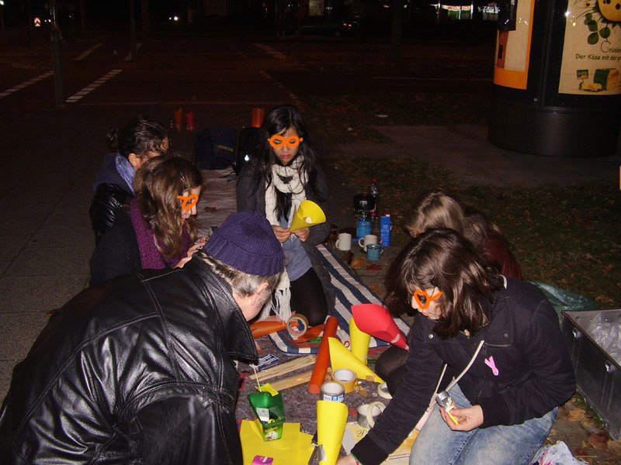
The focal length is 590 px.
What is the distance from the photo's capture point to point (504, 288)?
2.65 meters

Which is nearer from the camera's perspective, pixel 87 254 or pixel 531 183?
pixel 87 254

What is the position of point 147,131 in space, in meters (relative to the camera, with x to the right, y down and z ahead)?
(-1.15, -0.72, 4.19)

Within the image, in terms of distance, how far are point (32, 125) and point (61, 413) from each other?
1200 centimetres

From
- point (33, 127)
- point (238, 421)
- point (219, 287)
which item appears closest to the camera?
point (219, 287)

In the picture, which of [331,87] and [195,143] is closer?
[195,143]

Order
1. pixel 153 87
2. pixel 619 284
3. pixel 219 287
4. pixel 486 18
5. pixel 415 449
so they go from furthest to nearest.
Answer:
pixel 486 18
pixel 153 87
pixel 619 284
pixel 415 449
pixel 219 287

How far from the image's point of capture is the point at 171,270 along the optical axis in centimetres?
201

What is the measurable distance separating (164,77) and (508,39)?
44.2ft

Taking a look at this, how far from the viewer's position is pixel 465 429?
8.78 feet

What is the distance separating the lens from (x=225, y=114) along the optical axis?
1380 cm

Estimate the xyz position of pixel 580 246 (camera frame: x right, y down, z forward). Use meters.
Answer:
(2.92, 0.16, 6.39)

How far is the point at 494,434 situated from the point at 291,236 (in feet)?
8.13

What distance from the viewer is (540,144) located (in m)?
10.4

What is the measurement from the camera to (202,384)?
172 centimetres

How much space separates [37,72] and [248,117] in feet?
38.5

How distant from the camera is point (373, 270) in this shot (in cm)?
593

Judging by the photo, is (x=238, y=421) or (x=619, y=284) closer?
(x=238, y=421)

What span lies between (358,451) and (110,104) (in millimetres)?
13835

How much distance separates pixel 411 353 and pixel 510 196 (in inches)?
226

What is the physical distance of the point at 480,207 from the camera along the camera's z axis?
302 inches

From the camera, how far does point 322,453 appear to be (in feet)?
10.0

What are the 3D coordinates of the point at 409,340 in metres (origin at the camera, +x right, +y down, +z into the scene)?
(0.53, 0.58, 3.16)
